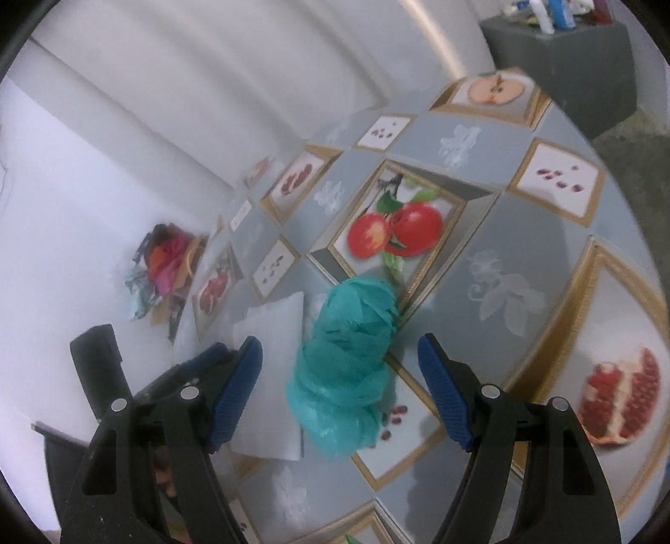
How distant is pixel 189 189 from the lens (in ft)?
3.539

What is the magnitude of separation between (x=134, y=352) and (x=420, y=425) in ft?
5.071

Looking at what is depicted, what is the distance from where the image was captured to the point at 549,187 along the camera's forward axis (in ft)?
0.405

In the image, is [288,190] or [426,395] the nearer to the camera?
[426,395]

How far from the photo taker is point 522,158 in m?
0.144

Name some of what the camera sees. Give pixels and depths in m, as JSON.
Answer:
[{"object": "teal bag", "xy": [348, 373], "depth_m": 0.122}, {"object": "napkin", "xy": [274, 336], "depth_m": 0.233}]

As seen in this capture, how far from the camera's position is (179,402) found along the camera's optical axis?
0.064m

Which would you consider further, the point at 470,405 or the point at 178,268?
the point at 178,268

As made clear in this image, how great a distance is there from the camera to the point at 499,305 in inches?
4.89

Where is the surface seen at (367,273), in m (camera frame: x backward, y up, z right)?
(-0.196, -0.001, 0.025)

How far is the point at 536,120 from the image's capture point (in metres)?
0.143

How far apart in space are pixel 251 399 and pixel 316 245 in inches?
6.40

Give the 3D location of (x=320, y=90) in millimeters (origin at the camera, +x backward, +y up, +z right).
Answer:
(-751, 639, -53)

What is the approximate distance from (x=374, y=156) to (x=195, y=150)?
110.5cm

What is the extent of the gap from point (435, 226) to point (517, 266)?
67 millimetres

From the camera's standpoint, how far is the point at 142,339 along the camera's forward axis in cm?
111.8

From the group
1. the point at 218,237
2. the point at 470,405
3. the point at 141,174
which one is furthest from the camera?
the point at 141,174

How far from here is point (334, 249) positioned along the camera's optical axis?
23.2 cm
